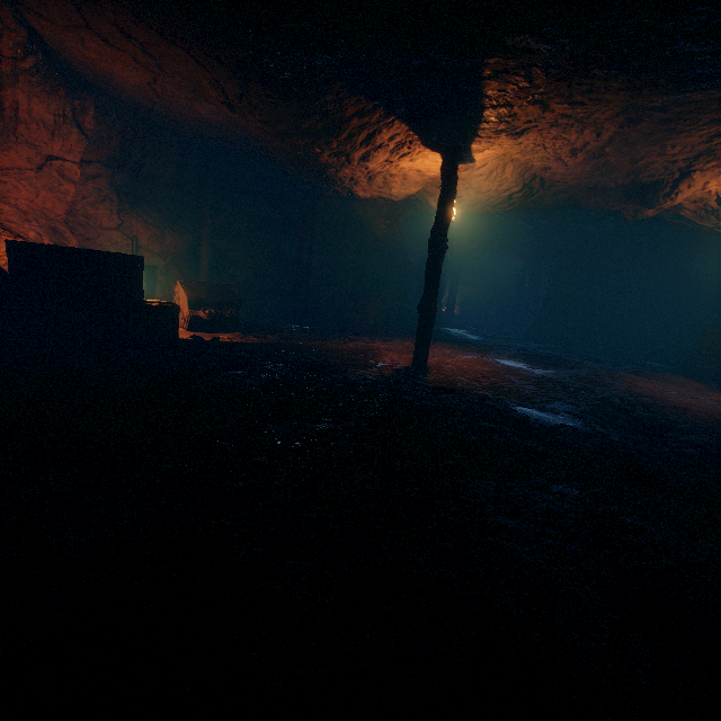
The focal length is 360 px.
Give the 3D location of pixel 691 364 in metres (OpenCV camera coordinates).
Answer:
(11.11, 0.13, 12.12)

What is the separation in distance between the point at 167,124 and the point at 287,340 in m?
6.54

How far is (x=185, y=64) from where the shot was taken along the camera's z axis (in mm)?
5820

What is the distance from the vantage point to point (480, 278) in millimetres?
26281

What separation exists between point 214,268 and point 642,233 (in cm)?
1659

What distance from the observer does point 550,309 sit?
55.3 feet

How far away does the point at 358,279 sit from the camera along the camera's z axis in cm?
1504

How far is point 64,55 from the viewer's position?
6.89m

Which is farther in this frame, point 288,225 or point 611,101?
point 288,225

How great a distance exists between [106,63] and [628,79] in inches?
337

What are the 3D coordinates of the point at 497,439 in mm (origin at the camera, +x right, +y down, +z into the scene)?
(1679, 974, 4422)

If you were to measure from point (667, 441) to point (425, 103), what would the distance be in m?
6.88

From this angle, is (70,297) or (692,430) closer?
(692,430)

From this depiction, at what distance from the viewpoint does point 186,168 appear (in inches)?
436

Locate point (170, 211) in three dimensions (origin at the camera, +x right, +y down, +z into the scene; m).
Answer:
(-6.15, -4.84, 11.69)

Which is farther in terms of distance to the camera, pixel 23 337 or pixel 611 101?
pixel 23 337

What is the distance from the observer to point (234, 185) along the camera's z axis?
39.1 ft

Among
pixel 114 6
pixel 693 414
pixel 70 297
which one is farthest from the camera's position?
pixel 693 414

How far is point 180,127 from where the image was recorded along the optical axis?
955 centimetres

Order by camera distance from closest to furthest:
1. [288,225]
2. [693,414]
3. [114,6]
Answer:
[114,6], [693,414], [288,225]

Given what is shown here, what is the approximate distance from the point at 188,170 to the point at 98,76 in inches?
147

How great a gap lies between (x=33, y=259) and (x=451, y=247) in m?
16.5

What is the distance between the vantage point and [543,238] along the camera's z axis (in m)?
16.4
